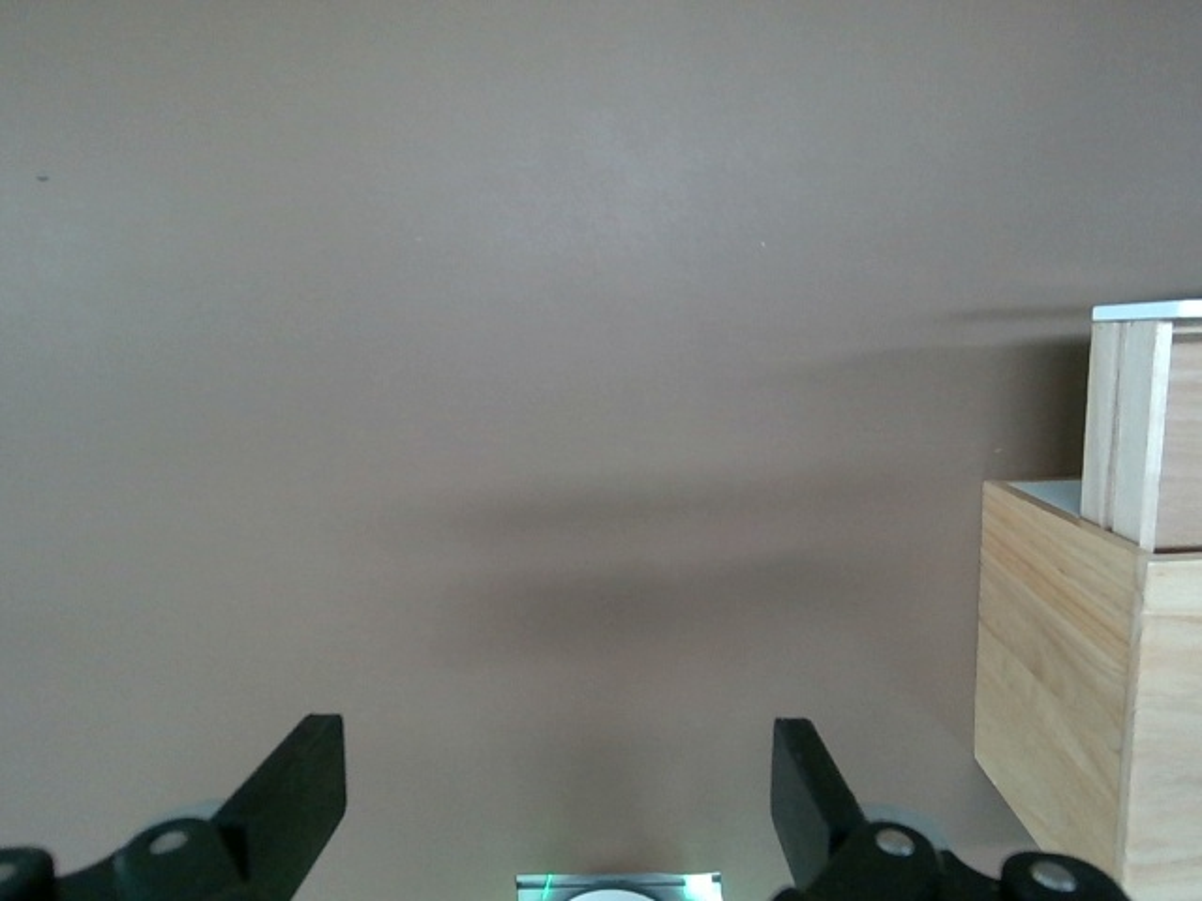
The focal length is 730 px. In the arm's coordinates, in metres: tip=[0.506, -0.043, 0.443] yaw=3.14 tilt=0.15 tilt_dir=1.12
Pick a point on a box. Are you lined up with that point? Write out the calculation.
Box: pixel (1092, 618)
Where the gripper would land: (629, 416)
Error right in the image ≈ 0.290 m
Error up in the image ≈ -0.105 m
Image right, in the arm's axes = (cos(yaw), sin(yaw)) = (cos(3.14), sin(3.14)) = (-1.000, 0.002)
Image up, in the arm's axes = (-sin(yaw), cos(yaw)) = (-0.002, -1.000)
Move = error right * image right + error up * image up = 0.290 * (-1.000, 0.002) + (-0.105) * (-0.002, -1.000) = (-0.290, 0.106) m
Target = tip + move = (0.506, -0.043) + (-0.290, 0.106) = (0.216, 0.063) m
Length of the move = sqrt((-0.290)^2 + 0.106^2) = 0.309 m
Lined up (within 0.02 m)? 0.309 >= 0.02, so no
